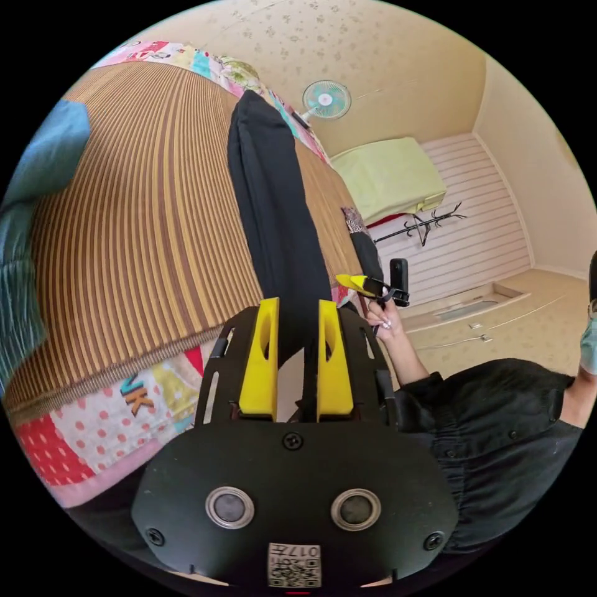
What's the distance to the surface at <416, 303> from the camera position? 227.5 centimeters
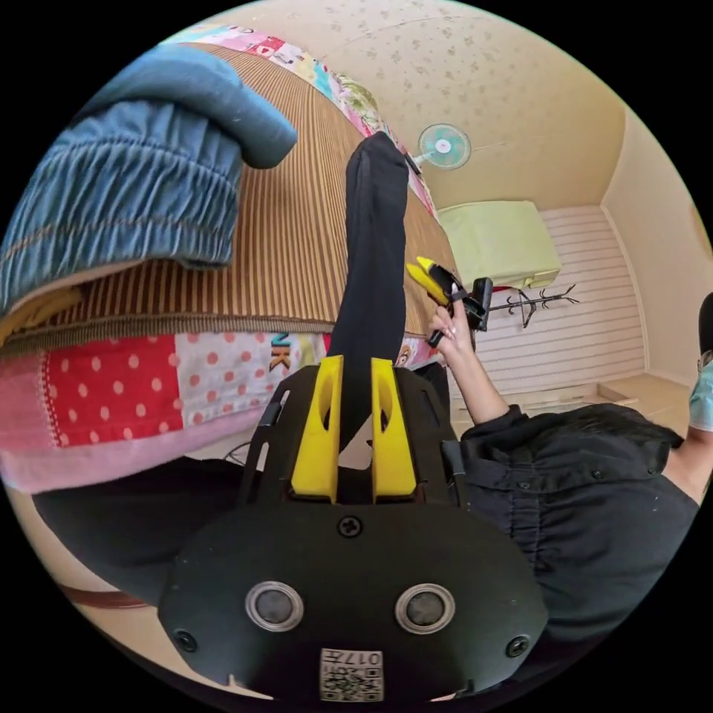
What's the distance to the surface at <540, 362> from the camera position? 200.2 centimeters
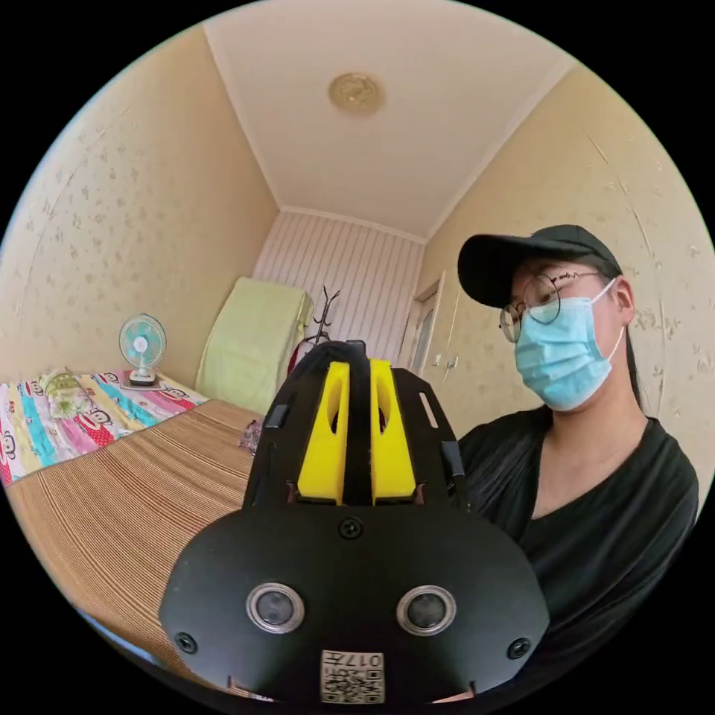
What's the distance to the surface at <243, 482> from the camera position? 73.8 centimeters
